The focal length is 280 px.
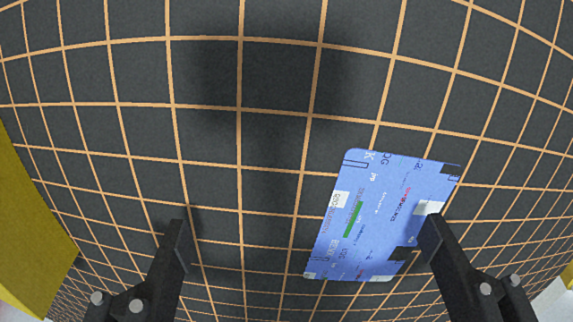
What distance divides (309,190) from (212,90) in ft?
0.173

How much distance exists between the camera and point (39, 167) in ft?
0.352

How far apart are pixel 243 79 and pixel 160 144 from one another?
4.2cm

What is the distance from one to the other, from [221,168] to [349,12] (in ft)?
0.233

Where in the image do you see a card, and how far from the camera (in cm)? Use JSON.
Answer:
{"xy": [377, 214], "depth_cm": 11.5}

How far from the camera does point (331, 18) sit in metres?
0.072

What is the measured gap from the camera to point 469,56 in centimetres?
7.5

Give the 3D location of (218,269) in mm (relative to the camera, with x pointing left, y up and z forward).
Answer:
(38, -61, 144)

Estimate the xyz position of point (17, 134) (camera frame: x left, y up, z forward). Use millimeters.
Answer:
(141, 14, 95)

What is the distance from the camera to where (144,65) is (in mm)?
80

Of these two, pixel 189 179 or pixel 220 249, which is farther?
pixel 220 249

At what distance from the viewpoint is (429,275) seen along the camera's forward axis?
0.148 m

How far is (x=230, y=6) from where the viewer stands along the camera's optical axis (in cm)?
7.1

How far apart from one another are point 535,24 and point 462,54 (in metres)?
0.038

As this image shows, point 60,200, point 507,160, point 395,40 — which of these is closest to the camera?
point 395,40

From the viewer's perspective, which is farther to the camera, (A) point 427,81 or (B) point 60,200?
(B) point 60,200

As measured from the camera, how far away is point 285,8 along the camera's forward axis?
0.071 metres

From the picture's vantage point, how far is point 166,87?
8.5 centimetres
